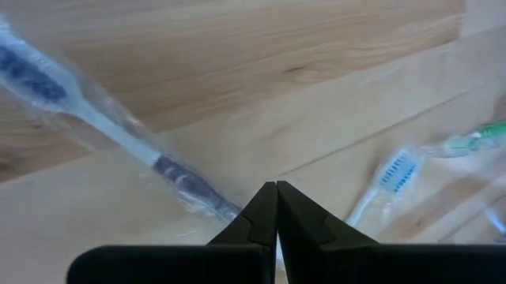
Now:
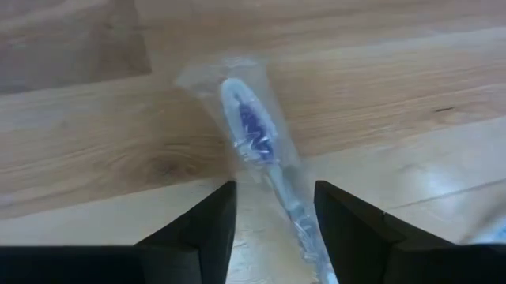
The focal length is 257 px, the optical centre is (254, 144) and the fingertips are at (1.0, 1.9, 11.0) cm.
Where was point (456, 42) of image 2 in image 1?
[284, 3]
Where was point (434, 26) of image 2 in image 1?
out of view
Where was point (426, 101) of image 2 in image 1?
[273, 61]
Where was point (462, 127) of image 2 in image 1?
[317, 86]
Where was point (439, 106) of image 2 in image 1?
[288, 65]
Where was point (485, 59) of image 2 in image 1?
[317, 18]
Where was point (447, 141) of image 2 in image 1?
[307, 101]
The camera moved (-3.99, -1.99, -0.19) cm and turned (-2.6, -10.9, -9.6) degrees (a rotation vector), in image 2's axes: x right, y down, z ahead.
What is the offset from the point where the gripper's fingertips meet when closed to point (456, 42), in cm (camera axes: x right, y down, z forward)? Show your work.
Same point in image 1: (284, 3)
Lens distortion: small
With the camera's turn undone = (284, 3) rotated by (2.6, 10.9, 9.6) degrees = (363, -9)
Shift in x = 363 - 456 = -93 px
Pixels from centre = 363 - 254 = 109 px
Depth = (focal length × move right - pixels from centre × move ahead) / shift = (257 × (-3.99) - 109 × (-0.19)) / (-93) = (-1025.43 - (-20.71)) / (-93) = -1004.72 / (-93) = 10.8 cm
Right of the camera ≈ 8.6 cm
Down from the camera ≈ -4.4 cm
From the fingertips = (right, down, depth) - fingertips = (8.6, -4.4, 10.8) - (1.0, 1.9, 11.0) = (7.6, -6.3, -0.2) cm
Between the fingers? no
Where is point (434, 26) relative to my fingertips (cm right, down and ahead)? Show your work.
Same point in image 1: out of view, so can't triangulate
Estimated depth ≈ 9.8 cm
Right of the camera ≈ 7.0 cm
Down from the camera ≈ -4.6 cm
From the fingertips = (right, down, depth) - fingertips = (7.0, -4.6, 9.8) - (1.0, 1.9, 11.0) = (6.0, -6.5, -1.2) cm
Between the fingers? no
